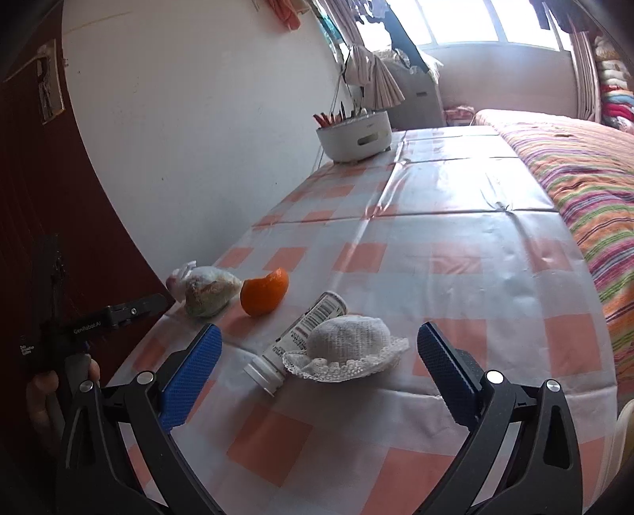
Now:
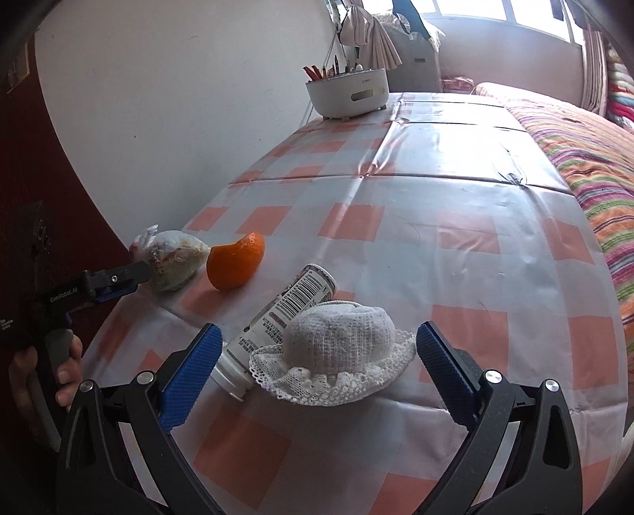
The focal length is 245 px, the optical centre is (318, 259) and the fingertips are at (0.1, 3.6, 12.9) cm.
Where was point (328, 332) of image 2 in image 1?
[339, 332]
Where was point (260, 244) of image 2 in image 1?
[285, 278]
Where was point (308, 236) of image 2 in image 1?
[324, 271]
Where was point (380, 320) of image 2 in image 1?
[377, 325]
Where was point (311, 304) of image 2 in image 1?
[327, 319]
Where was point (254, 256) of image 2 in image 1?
[281, 287]
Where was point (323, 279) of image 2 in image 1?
[337, 301]
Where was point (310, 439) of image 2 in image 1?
[327, 424]
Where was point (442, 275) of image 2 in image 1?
[432, 295]
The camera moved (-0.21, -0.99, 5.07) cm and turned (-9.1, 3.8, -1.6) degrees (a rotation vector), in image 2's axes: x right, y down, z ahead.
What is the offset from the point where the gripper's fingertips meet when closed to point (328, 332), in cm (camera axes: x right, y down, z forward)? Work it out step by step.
In image 1: (339, 332)
Lens distortion: small
Corrected for the turn = (339, 332) rotated by (9.1, -3.8, 1.6) degrees = (321, 291)
Disparity in y = 291 - 332 = -41 px
Pixels from centre = 291 - 259 = 32 px
Depth = (focal length * move down - pixels from centre * move ahead) / disparity = (245 * (-0.99) - 32 * 5.07) / (-41) = (-242.55 - 162.24) / (-41) = -404.79 / (-41) = 9.9 cm
Right of the camera = (x - centre x) * depth / focal length = (328 - 318) * 9.9 / 245 = 0.4 cm
Down from the camera = (y - centre y) * depth / focal length = (332 - 259) * 9.9 / 245 = 2.9 cm
From the fingertips = (right, down, depth) - fingertips = (0.4, 2.9, 9.9) - (0.1, 3.6, 12.9) = (0.3, -0.7, -3.0) cm
Is that point where the fingertips would close? maybe
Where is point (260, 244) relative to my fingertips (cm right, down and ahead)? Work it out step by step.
In image 1: (285, 278)
Lens distortion: small
Corrected for the turn = (285, 278) rotated by (9.1, -3.8, 1.6) degrees = (268, 238)
Disparity in x = 268 - 260 = 8 px, too small to triangulate
Depth ~ 22.0 cm
Right of the camera = (x - centre x) * depth / focal length = (260 - 318) * 22.0 / 245 = -5.2 cm
Down from the camera = (y - centre y) * depth / focal length = (244 - 259) * 22.0 / 245 = -1.3 cm
From the fingertips = (right, down, depth) - fingertips = (-5.2, -1.3, 22.0) - (0.1, 3.6, 12.9) = (-5.3, -4.9, 9.1) cm
Is that point where the fingertips would close? no
